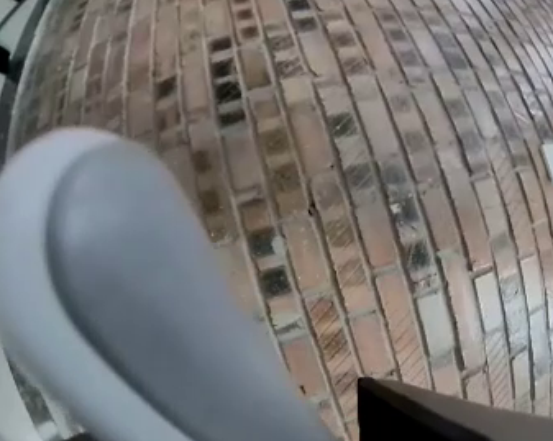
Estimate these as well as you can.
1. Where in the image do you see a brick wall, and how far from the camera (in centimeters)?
(430, 146), 39cm
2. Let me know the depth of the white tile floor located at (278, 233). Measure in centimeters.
This photo doesn't show any white tile floor.
